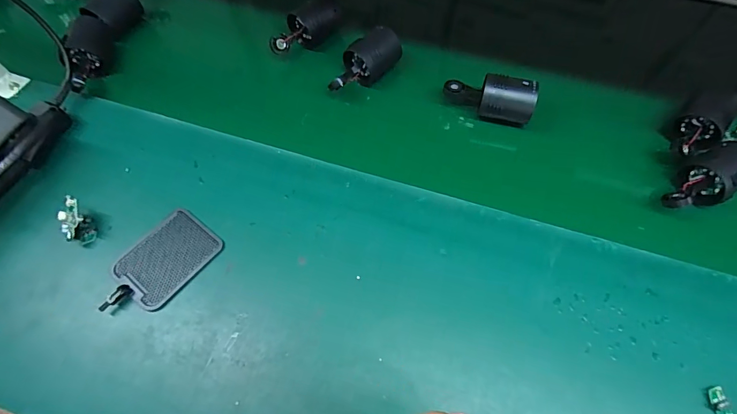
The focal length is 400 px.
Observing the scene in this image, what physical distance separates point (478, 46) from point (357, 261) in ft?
2.42

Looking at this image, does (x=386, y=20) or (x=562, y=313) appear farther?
(x=386, y=20)

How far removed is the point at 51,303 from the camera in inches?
16.56

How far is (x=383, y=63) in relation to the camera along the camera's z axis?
21.64 inches

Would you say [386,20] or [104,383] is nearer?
[104,383]

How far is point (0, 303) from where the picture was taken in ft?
1.37

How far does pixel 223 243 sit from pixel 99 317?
135 mm

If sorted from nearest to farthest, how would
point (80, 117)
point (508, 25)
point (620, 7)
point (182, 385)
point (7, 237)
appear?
point (182, 385) → point (7, 237) → point (80, 117) → point (620, 7) → point (508, 25)

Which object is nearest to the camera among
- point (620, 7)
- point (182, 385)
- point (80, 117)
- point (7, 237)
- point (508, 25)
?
point (182, 385)

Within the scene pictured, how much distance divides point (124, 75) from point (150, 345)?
0.44m

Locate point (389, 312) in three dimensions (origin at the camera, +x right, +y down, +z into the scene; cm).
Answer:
(2.2, 10.8, 40.8)

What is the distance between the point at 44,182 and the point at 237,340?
320 millimetres

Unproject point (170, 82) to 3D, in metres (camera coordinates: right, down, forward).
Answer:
(-0.348, -0.220, 0.710)

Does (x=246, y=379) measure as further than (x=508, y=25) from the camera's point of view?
No

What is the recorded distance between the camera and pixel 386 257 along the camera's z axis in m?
0.43

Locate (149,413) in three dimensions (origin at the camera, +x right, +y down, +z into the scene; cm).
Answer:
(-19.7, 18.6, 36.9)

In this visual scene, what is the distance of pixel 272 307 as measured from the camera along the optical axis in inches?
16.15

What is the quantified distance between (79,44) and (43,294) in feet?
1.18

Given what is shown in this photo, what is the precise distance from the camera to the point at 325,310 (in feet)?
1.33

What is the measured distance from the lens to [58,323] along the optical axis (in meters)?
0.41

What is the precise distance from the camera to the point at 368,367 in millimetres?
382

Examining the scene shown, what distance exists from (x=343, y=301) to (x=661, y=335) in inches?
12.57

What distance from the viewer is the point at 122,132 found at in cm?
52.5
